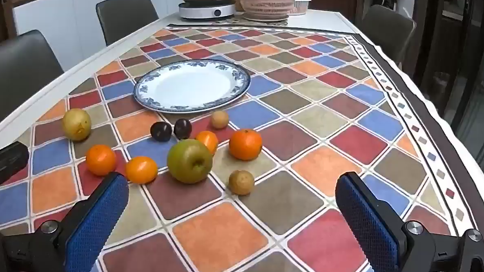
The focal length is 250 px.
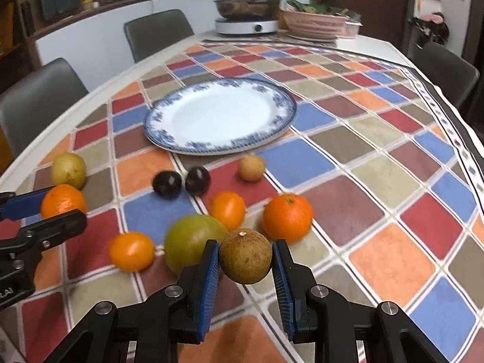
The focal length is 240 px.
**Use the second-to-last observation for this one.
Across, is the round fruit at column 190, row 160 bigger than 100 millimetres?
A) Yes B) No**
B

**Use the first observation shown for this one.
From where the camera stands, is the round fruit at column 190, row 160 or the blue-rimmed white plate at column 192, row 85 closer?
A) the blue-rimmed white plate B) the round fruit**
B

